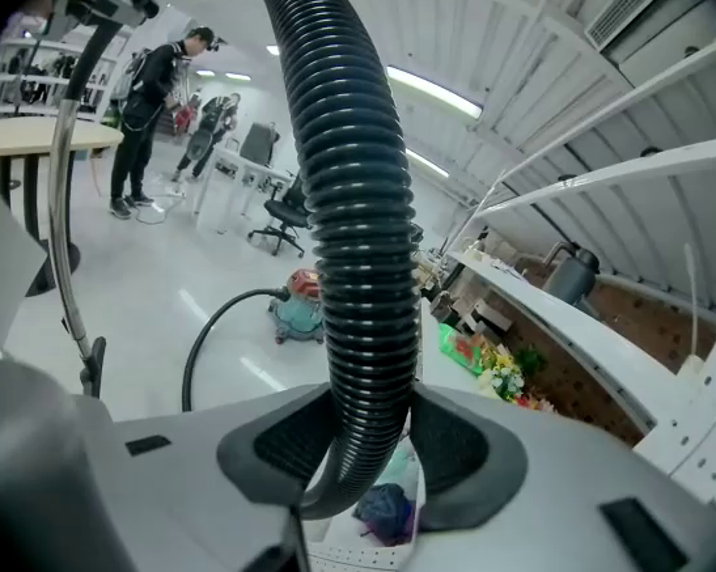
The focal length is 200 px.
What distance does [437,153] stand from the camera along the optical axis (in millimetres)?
3962

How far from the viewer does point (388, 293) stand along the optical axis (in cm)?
7.4

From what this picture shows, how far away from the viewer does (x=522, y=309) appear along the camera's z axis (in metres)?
1.110

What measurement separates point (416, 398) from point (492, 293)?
2.087 metres

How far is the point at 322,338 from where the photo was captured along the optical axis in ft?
4.393

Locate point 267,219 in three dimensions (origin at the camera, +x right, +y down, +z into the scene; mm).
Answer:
(-1384, -1017, 2847)

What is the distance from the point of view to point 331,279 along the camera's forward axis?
78mm

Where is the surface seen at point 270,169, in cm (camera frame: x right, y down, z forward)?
(-94.5, -123.6, 187.5)

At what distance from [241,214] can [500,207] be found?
2.936 metres

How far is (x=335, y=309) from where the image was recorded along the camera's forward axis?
79mm

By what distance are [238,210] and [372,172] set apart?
3.200 metres

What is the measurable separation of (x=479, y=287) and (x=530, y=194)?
1.708 m

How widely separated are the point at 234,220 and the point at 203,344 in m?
1.891

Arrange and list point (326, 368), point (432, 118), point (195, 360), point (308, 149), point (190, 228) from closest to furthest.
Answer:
point (308, 149), point (195, 360), point (326, 368), point (190, 228), point (432, 118)

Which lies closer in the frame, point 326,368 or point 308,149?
point 308,149

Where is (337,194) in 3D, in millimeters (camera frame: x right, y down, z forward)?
(-8, -32, 67)

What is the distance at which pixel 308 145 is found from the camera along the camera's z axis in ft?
0.215

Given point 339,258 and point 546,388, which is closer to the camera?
point 339,258

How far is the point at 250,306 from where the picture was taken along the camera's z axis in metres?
1.276

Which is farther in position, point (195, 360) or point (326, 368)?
point (326, 368)

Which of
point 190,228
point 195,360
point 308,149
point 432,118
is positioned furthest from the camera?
point 432,118

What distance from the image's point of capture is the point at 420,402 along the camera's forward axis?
0.255ft

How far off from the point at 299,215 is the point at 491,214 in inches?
74.92
